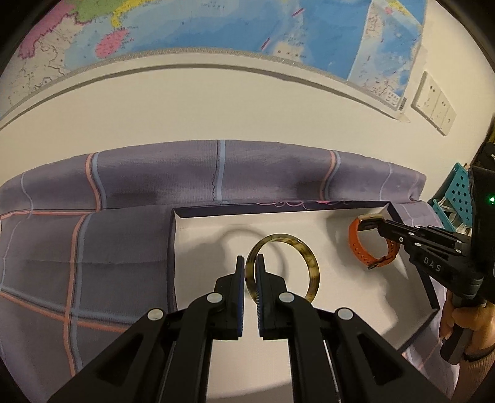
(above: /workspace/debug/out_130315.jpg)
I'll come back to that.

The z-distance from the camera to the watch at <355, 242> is 18 centimeters.
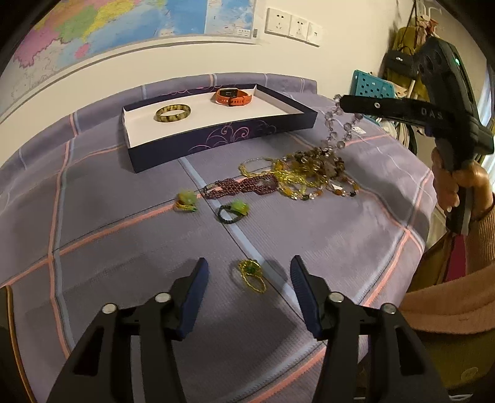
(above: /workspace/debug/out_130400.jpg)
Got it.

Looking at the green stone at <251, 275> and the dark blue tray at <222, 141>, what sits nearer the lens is the green stone.
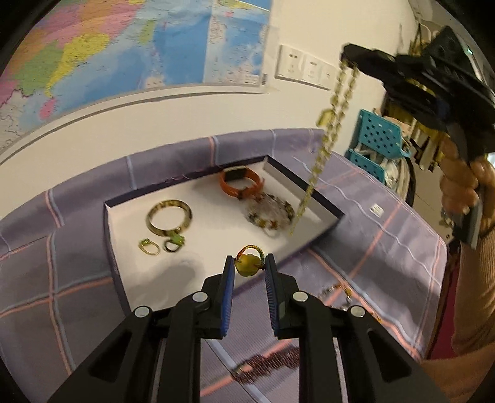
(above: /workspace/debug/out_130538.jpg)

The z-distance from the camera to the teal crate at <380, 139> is 66 centimeters.
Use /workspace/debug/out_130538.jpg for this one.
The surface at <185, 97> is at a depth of 28 centimeters.
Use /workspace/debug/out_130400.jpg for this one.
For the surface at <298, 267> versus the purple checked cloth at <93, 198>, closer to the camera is the surface at <298, 267>.
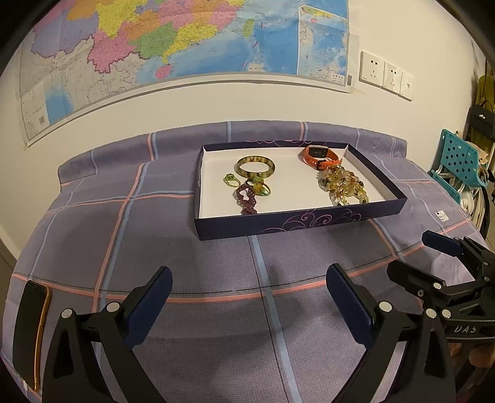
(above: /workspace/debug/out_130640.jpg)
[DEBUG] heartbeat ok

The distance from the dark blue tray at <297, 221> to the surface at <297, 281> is 6 centimeters.
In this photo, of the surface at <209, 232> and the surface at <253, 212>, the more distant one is the surface at <253, 212>.
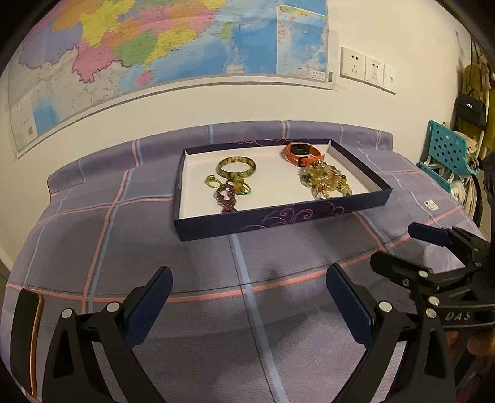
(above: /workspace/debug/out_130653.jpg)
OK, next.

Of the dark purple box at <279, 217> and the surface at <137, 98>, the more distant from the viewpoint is the surface at <137, 98>.
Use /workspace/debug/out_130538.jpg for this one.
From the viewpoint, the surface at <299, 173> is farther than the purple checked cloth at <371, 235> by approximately 11 centimeters.
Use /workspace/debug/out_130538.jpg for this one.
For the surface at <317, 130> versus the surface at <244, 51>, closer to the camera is the surface at <244, 51>.
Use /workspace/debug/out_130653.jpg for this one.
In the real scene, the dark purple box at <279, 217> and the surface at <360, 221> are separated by 11 centimeters, point to point.
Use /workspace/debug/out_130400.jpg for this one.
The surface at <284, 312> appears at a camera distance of 11 centimeters.
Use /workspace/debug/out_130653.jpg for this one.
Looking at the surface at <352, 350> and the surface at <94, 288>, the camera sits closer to the surface at <352, 350>.
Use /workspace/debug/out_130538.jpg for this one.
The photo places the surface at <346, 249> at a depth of 25 centimeters.
